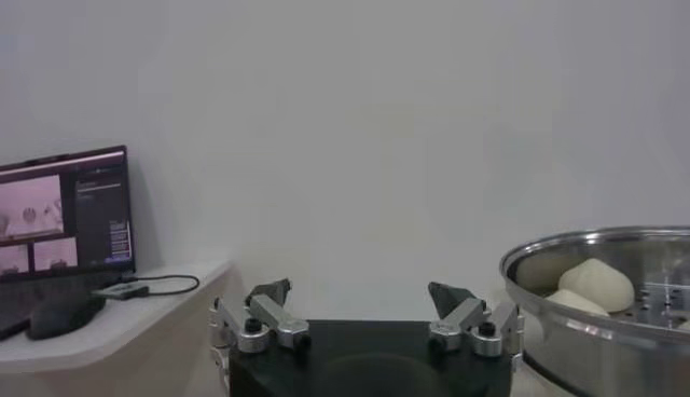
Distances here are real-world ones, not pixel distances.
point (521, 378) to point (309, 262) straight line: 44 centimetres
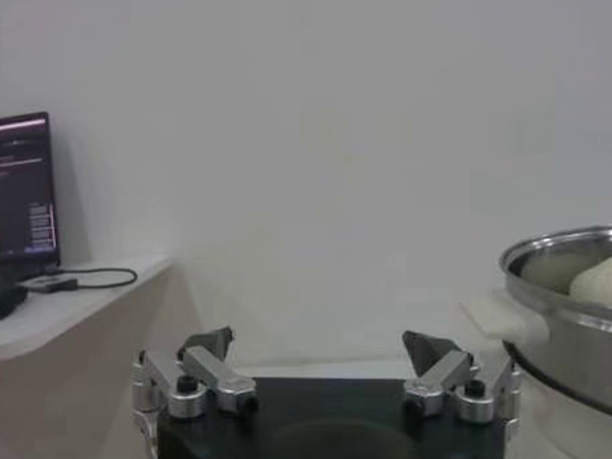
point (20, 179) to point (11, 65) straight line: 20 centimetres
